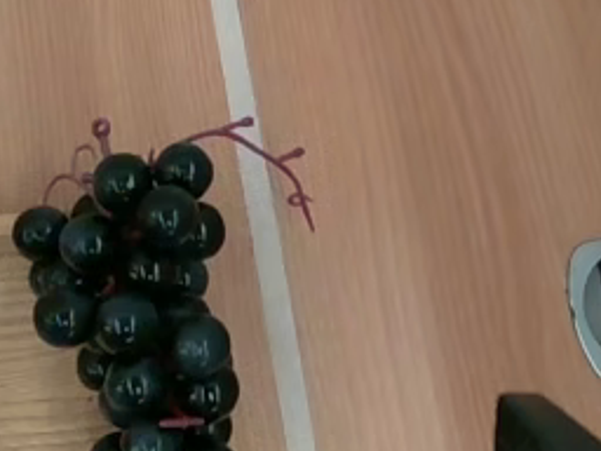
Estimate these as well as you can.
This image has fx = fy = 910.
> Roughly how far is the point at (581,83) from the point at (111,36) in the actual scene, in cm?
about 22.7 cm
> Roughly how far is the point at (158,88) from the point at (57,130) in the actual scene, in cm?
about 4.6 cm
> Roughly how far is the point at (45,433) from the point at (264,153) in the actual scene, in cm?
about 14.3 cm
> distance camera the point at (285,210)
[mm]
about 394 mm
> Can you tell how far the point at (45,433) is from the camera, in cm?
about 34.5 cm
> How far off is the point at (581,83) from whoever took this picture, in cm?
about 44.4 cm
